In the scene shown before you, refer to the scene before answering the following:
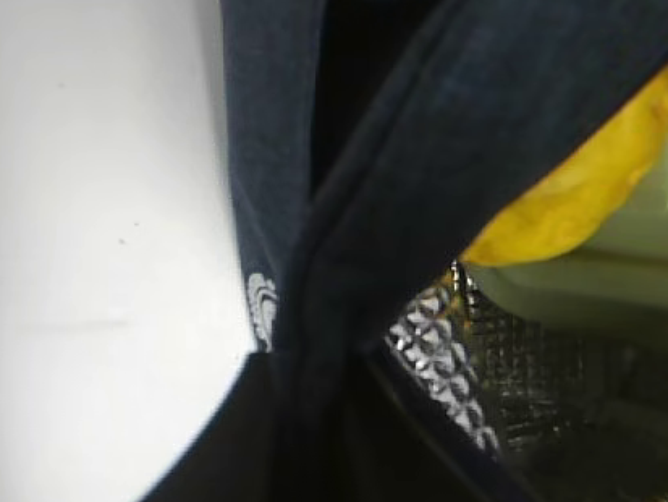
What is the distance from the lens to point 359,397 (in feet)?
0.319

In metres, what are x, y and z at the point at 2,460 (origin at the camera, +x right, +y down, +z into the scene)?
(-0.120, 0.075, 0.290)

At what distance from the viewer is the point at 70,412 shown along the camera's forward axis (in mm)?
291

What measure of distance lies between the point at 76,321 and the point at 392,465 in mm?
220

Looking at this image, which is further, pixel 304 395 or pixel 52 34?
pixel 52 34

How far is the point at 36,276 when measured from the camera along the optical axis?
0.911ft

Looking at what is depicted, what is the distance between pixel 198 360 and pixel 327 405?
0.657ft

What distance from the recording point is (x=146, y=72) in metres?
0.266

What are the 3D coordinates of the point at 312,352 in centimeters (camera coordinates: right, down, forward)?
(-0.3, 1.3, 10.5)

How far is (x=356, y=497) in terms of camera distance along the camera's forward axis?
80mm

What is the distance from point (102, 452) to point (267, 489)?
0.770 ft

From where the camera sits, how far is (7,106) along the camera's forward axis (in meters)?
0.263

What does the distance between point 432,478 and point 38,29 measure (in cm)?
22.8

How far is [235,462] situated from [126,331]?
8.35 inches

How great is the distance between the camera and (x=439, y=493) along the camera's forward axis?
0.081 metres

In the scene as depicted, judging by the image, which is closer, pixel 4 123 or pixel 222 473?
pixel 222 473

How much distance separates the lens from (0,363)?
0.283 meters

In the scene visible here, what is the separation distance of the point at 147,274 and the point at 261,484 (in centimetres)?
21.1

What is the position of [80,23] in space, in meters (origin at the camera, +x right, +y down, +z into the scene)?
(-0.086, -0.076, 0.259)

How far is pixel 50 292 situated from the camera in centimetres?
28.0
